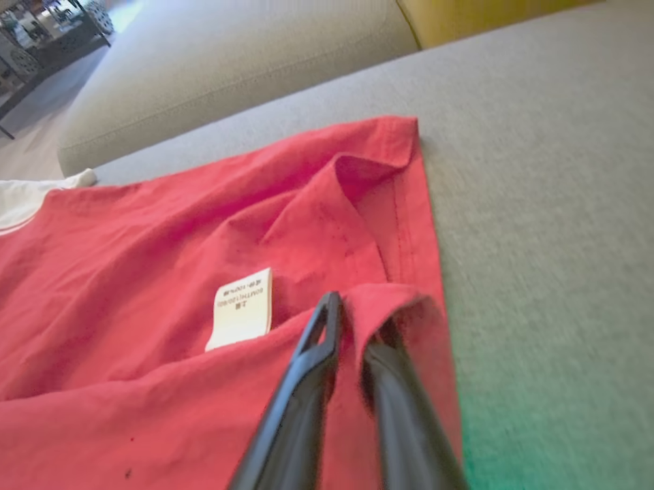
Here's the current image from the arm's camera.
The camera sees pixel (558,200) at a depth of 5.5 in.
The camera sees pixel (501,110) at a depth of 7.3 in.
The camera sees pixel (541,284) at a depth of 4.7 in.
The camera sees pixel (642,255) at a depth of 4.5 in.
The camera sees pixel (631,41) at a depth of 7.8 in.
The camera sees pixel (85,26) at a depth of 88.8 in.
